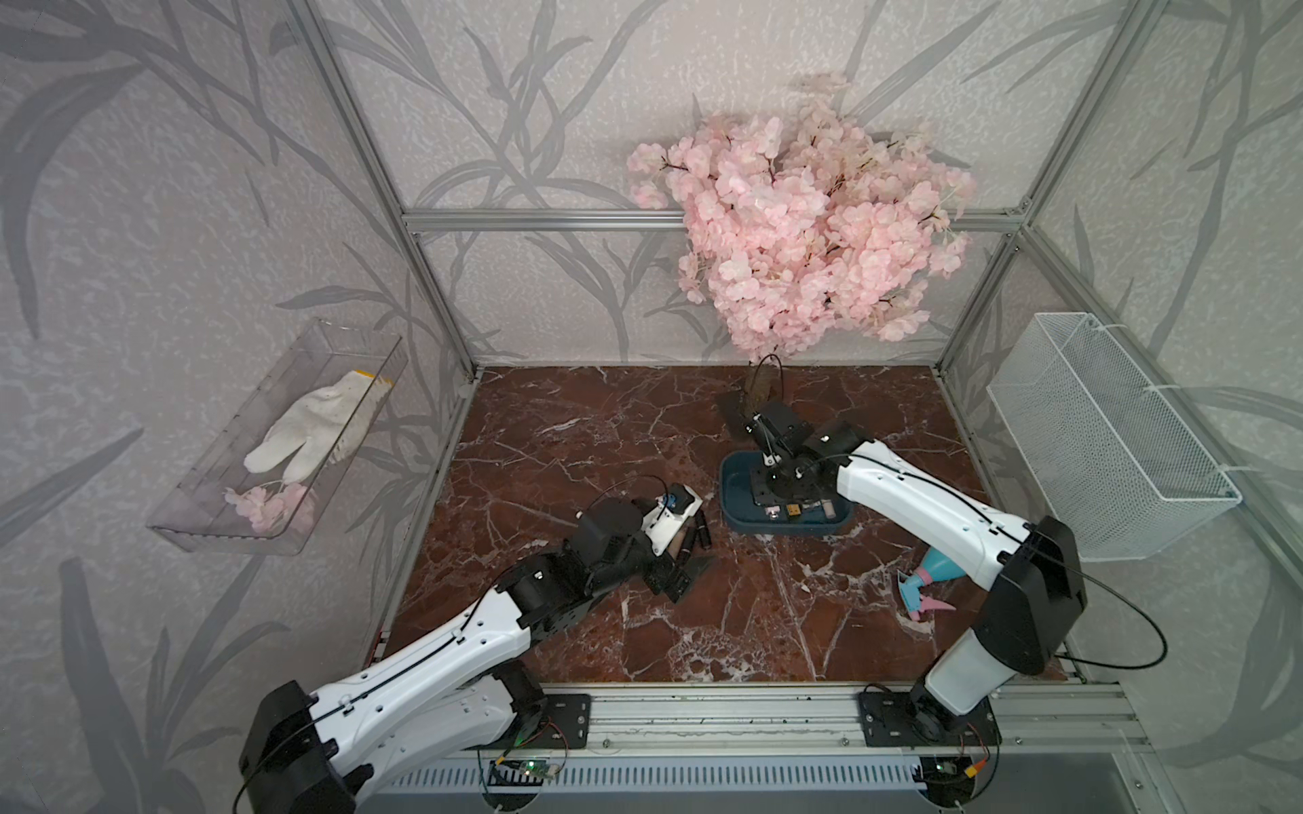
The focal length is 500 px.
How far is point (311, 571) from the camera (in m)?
0.764
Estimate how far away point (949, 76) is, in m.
0.801
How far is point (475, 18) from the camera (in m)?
0.738
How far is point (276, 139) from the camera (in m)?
0.697
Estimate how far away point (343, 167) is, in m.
0.828
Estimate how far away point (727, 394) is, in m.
1.183
